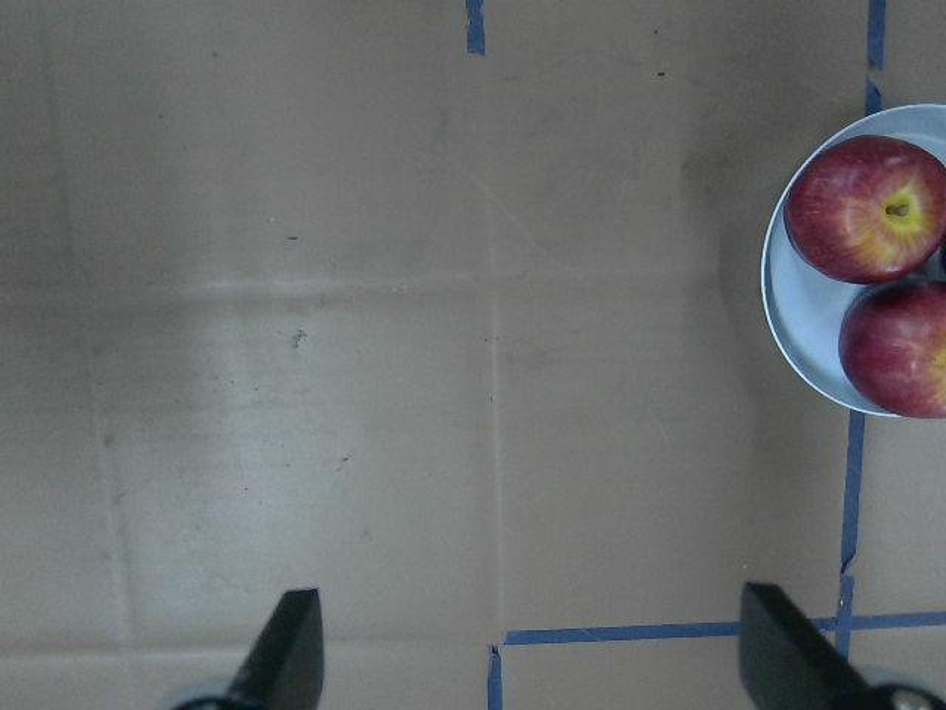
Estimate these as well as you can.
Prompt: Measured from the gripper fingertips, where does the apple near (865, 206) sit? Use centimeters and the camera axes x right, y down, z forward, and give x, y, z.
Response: 18.7, -13.5, 18.8

